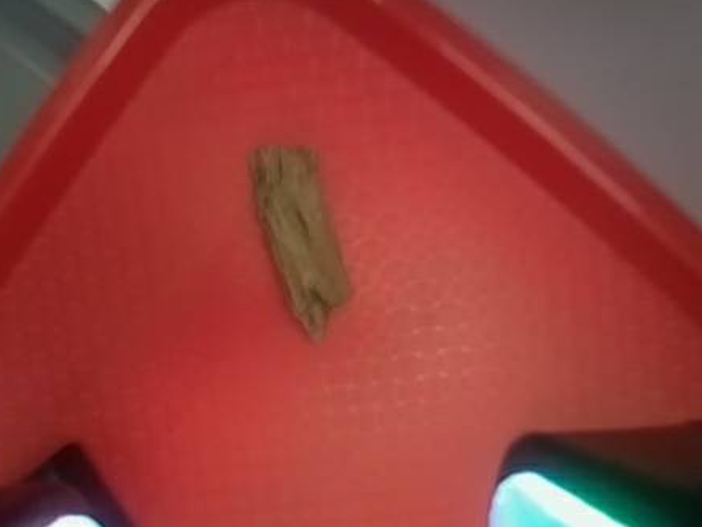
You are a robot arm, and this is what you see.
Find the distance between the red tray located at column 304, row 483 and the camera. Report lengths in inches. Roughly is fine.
7 inches from the camera.
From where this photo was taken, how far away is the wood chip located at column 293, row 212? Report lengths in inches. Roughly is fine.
Roughly 6 inches from the viewpoint.
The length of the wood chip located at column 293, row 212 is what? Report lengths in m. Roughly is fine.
I make the wood chip located at column 293, row 212 about 0.06 metres.
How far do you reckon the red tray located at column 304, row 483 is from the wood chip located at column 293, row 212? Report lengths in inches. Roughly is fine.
4 inches
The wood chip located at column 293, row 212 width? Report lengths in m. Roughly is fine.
0.02 metres wide.
